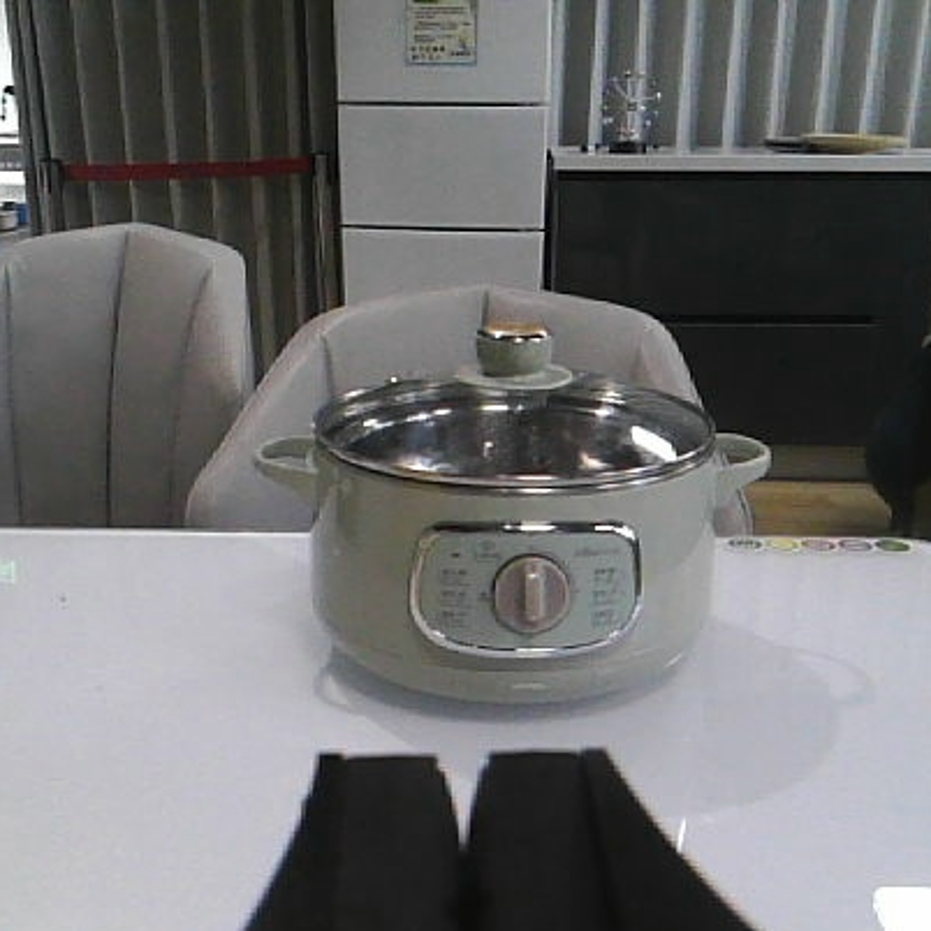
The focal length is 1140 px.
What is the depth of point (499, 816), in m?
0.110
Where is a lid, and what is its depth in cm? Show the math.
Location: (594, 434)
Opposite edges: (316, 433), (712, 433)
Apparent span = 712 − 316 = 396 px
Physical span ≈ 22.7 cm
Distance from the camera = focal length × physical span / apparent span = 1140 × 22.7 / 396 = 65.3 cm
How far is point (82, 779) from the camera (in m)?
0.575
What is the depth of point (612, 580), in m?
0.589
